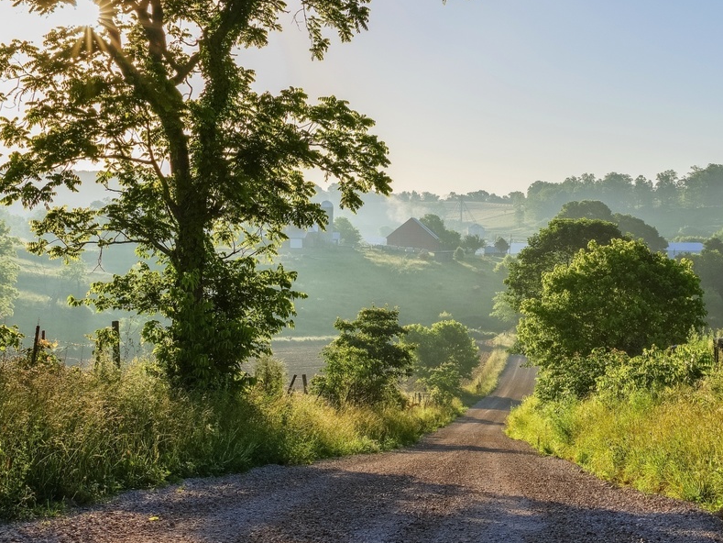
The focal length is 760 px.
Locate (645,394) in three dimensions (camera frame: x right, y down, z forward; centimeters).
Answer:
(566, 248, 1458)

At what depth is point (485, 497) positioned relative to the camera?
32.0 ft

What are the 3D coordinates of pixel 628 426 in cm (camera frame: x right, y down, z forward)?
(479, 278, 1322)

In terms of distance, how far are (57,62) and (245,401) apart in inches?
294

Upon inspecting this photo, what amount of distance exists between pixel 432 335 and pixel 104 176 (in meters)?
61.1

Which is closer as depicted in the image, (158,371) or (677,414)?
(677,414)

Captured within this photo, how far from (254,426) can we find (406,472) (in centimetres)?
345

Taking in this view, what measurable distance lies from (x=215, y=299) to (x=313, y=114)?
4305mm

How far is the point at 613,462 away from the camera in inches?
481

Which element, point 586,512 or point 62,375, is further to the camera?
point 62,375

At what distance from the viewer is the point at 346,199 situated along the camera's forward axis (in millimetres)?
15944

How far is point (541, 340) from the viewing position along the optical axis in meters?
32.6

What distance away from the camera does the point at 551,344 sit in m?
32.3

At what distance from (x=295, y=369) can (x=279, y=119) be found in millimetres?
58875

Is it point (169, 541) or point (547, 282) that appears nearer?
point (169, 541)

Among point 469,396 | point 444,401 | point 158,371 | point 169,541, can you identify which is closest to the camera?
point 169,541

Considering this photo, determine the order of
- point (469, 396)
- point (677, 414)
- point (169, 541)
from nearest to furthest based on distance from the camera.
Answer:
1. point (169, 541)
2. point (677, 414)
3. point (469, 396)

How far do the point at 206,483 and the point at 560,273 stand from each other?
79.8 ft

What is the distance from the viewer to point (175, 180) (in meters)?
16.7

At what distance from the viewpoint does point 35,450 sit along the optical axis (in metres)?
9.08

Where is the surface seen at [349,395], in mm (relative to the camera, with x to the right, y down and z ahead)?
(-157, 4944, 32259)

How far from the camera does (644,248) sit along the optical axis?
32.8m

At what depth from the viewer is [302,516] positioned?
8239 mm
